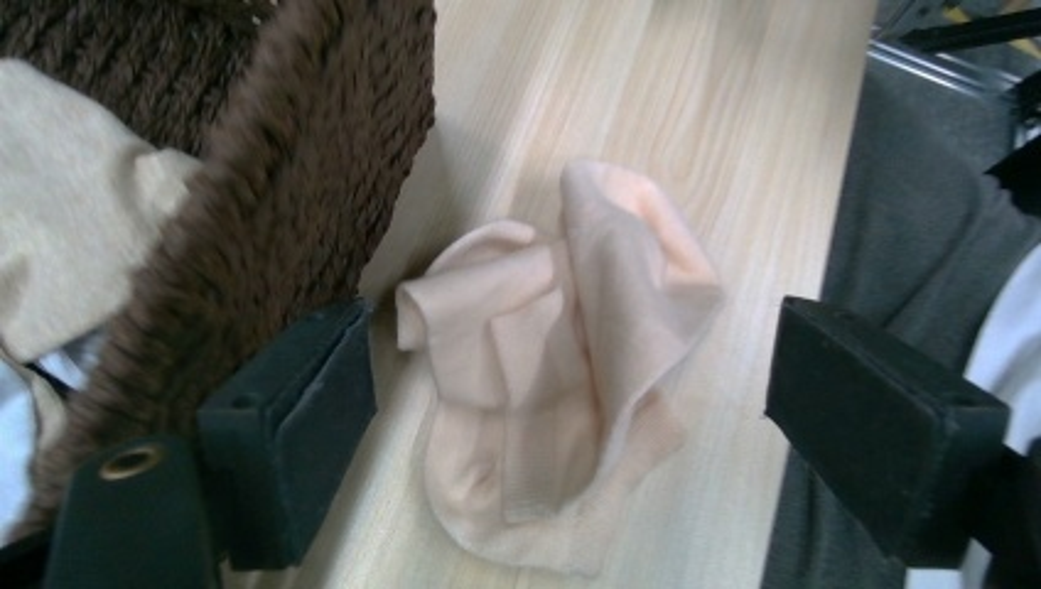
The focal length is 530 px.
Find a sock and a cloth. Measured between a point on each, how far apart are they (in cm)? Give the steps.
Sock: at (553, 379), depth ≈ 19.7 cm
Cloth: at (77, 207), depth ≈ 15.4 cm
Offset in the image plane ≈ 15.2 cm
Depth offset = 19.7 - 15.4 = 4.3 cm
Distance = √(offset in the image plane² + depth offset²) = √(15.2² + 4.3²) = 15.8 cm
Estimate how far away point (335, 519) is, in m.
0.17
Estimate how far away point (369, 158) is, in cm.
15.1
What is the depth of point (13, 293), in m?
0.15
